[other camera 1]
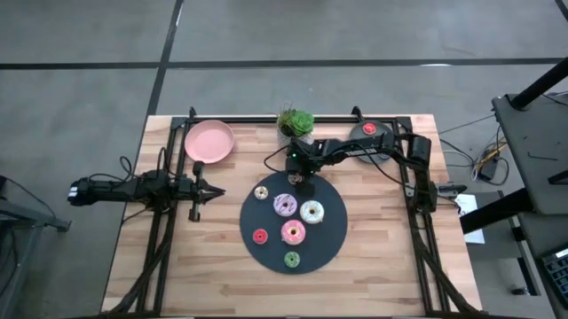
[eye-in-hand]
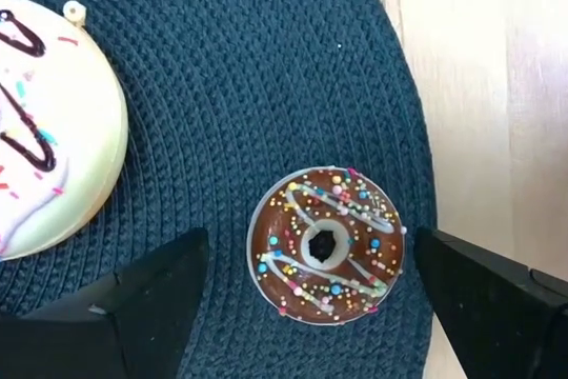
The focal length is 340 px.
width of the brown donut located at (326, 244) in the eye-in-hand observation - 4.6 cm
